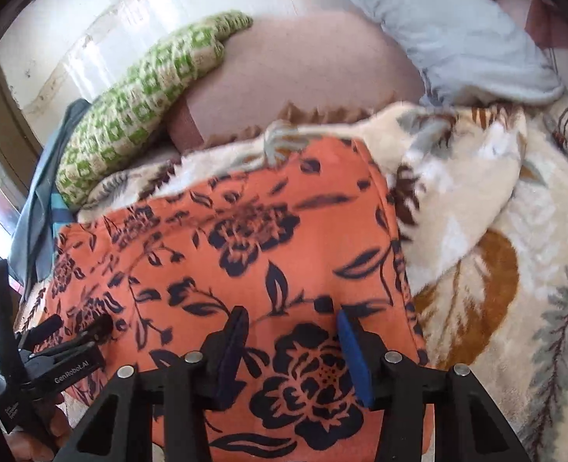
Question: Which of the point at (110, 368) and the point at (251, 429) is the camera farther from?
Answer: the point at (110, 368)

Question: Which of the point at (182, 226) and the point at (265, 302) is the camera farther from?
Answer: the point at (182, 226)

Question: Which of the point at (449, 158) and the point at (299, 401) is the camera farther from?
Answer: the point at (449, 158)

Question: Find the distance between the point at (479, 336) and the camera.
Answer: 10.4 centimetres

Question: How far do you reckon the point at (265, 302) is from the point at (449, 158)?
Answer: 24.3 centimetres

